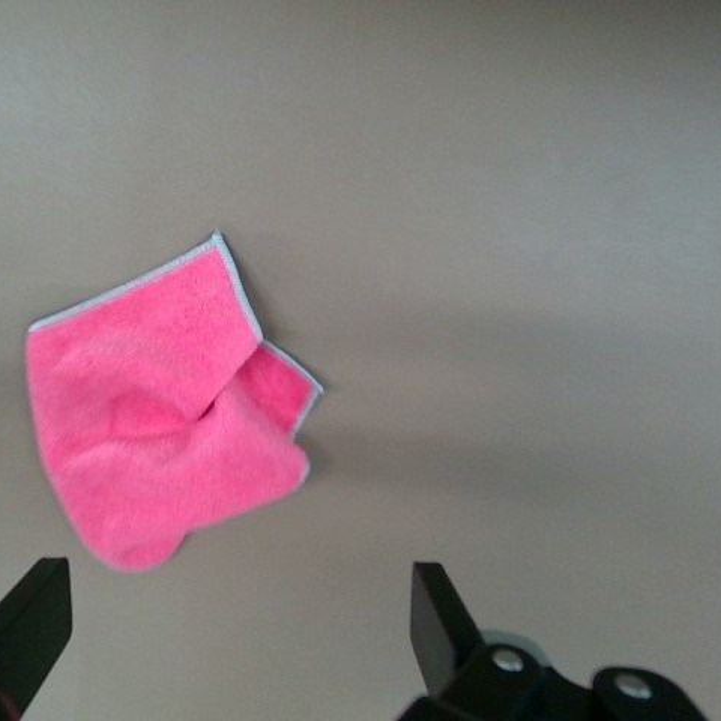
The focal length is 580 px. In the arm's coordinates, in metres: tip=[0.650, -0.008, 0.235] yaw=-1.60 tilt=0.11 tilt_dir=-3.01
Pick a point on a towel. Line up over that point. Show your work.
Towel: at (168, 407)
Going straight down, the gripper lands at: (258, 372)
Gap right in the picture ≈ -0.059 m
Gap up in the picture ≈ -0.021 m
Picture right, in the arm's axes = (cos(yaw), sin(yaw)) = (cos(-1.60), sin(-1.60)) = (-0.029, -1.000)
Picture up, in the arm's axes = (-sin(yaw), cos(yaw)) = (1.000, -0.029)
Move = gap right × picture right + gap up × picture up = -0.059 × (-0.029, -1.000) + (-0.021) × (1.000, -0.029) = (-0.019, 0.060) m
Target = tip + move = (0.650, -0.008) + (-0.019, 0.060) = (0.631, 0.052) m
Length of the move = √((-0.019)² + 0.060²) = 0.063 m
Lined up before the move (within 0.02 m)? 0.063 ≥ 0.02, so no
